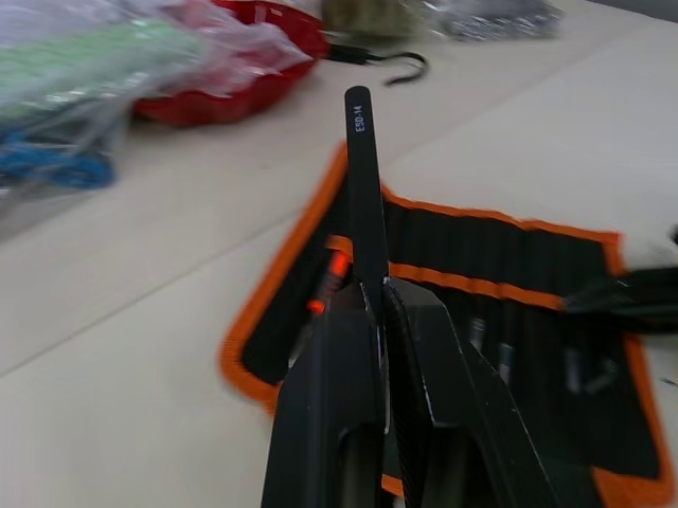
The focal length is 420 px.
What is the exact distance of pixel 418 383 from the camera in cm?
6.3

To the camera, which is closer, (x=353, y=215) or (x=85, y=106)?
(x=353, y=215)

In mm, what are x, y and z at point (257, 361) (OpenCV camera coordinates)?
(-43, 58, 221)

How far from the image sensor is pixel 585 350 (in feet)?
0.717

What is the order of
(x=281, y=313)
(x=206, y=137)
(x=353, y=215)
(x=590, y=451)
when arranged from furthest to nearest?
1. (x=206, y=137)
2. (x=281, y=313)
3. (x=590, y=451)
4. (x=353, y=215)

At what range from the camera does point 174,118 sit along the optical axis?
0.363m

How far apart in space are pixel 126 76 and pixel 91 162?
7.9cm

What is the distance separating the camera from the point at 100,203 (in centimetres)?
33.4

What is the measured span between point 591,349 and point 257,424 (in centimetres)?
17.8

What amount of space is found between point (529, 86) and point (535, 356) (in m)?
0.329

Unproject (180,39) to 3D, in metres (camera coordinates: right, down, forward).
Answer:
(-0.139, -0.186, 0.362)

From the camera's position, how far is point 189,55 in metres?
0.358

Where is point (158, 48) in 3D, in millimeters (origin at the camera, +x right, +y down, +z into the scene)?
(-156, -175, 355)

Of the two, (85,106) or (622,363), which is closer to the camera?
(622,363)

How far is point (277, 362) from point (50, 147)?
0.248 metres

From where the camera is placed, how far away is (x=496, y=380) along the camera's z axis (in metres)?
0.065

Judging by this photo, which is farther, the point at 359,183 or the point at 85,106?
the point at 85,106

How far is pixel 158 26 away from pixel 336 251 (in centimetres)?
28.4

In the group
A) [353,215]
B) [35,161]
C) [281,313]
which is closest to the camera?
[353,215]

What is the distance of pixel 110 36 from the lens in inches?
14.48

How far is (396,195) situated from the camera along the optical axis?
32.1 cm

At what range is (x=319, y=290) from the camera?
24.4 cm
